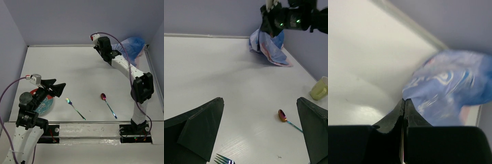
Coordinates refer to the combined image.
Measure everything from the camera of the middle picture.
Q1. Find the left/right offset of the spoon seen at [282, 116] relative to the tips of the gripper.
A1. 2.8 in right

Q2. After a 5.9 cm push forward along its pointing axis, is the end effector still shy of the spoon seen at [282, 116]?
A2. Yes

